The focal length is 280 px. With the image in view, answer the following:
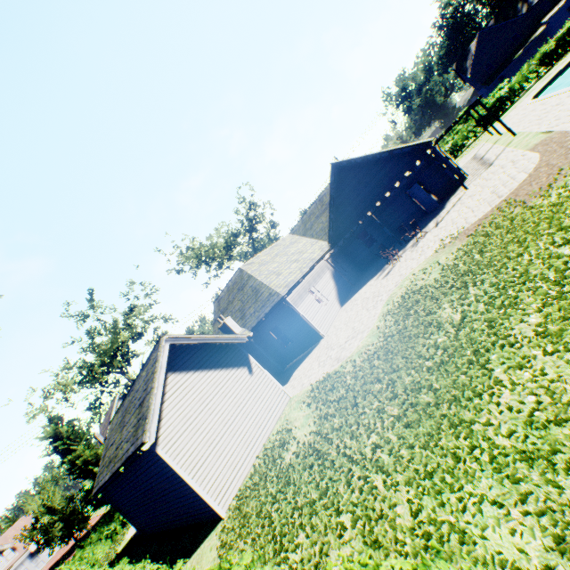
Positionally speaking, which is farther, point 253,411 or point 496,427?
point 253,411

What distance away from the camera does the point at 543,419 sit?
3.60 meters

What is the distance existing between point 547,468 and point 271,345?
16.7m

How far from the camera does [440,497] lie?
383 cm

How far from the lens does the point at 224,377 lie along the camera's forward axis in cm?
1183

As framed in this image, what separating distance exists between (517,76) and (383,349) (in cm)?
3657

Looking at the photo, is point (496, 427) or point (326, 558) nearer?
point (496, 427)

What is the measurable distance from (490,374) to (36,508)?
31.7 meters

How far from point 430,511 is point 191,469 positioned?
7.92 m

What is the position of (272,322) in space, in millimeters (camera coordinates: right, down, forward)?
(-772, 2430, 18297)

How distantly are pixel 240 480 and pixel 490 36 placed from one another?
3112 inches

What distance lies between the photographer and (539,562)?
2.66 meters

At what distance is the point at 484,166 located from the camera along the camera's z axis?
1758 centimetres

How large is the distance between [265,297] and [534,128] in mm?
17247

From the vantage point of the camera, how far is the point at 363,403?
7309 millimetres

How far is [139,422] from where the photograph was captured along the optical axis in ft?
32.2

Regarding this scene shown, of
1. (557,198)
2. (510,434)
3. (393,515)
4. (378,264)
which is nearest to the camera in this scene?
(510,434)

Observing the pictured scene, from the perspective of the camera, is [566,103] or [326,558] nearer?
[326,558]

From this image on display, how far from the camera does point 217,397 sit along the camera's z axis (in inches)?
439

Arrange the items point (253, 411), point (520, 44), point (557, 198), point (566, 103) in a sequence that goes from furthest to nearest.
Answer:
point (520, 44)
point (566, 103)
point (253, 411)
point (557, 198)

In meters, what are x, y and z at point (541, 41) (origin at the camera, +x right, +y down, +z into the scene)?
(45.51, -43.30, 50.66)

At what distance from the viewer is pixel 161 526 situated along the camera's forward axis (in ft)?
41.9

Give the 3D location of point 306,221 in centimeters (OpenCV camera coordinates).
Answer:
(227, -661, 2959)
